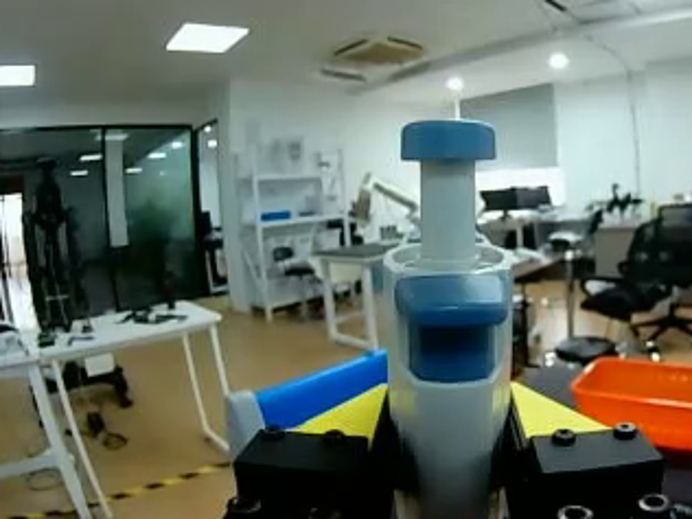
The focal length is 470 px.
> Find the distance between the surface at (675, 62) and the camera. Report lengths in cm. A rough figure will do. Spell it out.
Three hundred eighty-eight centimetres
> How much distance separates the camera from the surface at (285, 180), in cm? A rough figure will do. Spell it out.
Five hundred twenty-four centimetres
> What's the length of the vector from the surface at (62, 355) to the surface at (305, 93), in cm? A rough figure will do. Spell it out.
Four hundred fifty-five centimetres
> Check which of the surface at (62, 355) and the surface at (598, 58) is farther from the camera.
The surface at (598, 58)
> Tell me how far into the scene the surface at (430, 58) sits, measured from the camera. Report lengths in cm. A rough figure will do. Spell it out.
Four hundred sixty centimetres
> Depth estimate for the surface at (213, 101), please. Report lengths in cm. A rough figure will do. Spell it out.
Five hundred fifty-two centimetres
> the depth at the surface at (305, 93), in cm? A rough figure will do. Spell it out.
Five hundred thirty-two centimetres
